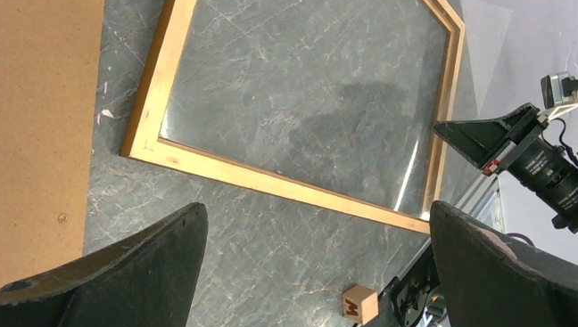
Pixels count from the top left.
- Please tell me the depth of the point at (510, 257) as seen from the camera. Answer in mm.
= 85
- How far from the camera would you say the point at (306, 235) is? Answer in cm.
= 40.1
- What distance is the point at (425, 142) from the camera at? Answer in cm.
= 55.4
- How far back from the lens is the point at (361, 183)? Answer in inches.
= 18.0
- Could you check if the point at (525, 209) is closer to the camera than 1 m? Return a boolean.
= true
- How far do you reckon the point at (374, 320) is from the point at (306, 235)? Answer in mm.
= 179
